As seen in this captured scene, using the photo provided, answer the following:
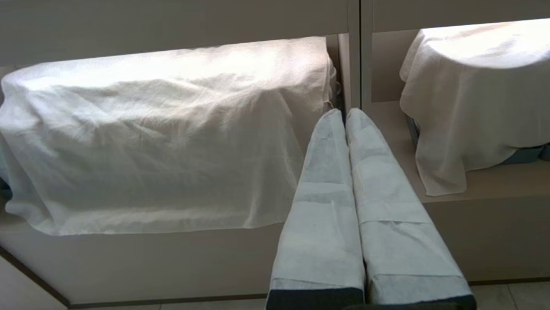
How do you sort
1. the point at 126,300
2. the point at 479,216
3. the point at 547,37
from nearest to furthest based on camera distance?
the point at 547,37 < the point at 479,216 < the point at 126,300

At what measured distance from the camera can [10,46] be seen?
55.0cm

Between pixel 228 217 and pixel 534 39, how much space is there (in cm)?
69.2

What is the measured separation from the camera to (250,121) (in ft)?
2.464

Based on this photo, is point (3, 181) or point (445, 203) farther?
point (3, 181)

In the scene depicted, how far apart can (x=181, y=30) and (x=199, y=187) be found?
38.9 centimetres

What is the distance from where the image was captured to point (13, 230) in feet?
2.930

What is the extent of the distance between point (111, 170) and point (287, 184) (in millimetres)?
382

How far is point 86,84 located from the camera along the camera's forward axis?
0.856 m

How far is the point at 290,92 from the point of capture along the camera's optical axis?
733mm

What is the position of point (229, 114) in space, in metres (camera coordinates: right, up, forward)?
(-0.087, 0.081, 0.759)

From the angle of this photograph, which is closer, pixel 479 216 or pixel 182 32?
pixel 182 32

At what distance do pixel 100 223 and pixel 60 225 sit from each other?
8.8 centimetres

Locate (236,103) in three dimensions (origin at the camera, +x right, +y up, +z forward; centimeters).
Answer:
(-7.3, 10.1, 75.5)

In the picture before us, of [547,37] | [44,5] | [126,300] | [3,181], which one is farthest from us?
[126,300]

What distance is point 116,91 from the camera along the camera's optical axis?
84.2 centimetres

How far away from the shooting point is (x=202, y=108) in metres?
0.780

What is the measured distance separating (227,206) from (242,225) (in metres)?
0.049

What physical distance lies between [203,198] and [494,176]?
0.619m

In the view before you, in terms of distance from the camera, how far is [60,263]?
0.981 m

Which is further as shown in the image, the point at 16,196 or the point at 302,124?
the point at 16,196

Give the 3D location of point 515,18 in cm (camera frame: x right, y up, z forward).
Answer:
(32.1, 18.1, 47.0)

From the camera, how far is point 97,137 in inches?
32.48
